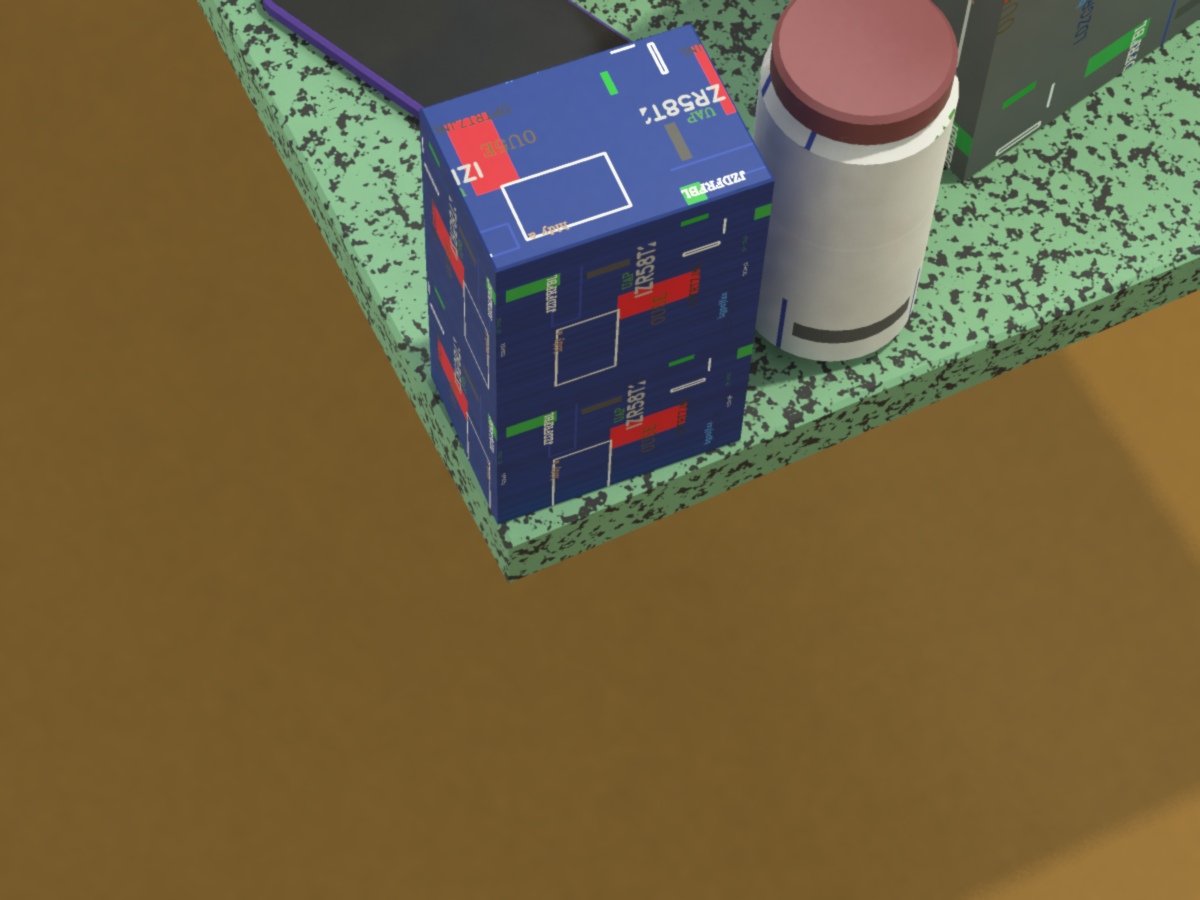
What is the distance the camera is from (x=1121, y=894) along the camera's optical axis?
181.8cm

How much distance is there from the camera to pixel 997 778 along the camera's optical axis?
185.3 cm

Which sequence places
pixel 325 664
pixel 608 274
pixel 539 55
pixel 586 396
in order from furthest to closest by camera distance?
pixel 325 664 > pixel 539 55 > pixel 586 396 > pixel 608 274

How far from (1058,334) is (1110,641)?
831 millimetres

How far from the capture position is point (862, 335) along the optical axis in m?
1.055

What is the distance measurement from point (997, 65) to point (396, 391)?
967 millimetres

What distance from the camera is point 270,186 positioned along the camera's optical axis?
2056 mm

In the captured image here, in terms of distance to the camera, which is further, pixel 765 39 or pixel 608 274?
pixel 765 39

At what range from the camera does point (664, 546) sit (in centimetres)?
192.7

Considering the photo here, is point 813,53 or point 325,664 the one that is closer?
point 813,53

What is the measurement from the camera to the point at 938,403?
1984mm

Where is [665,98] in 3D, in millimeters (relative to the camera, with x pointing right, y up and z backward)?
(20, 108, -932)

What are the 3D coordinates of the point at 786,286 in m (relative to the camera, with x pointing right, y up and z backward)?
(0.064, 0.056, -1.035)

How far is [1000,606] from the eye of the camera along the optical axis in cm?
191.2

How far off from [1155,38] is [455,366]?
0.312m

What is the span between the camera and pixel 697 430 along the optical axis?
1.037m

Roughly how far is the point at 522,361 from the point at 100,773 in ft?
3.147
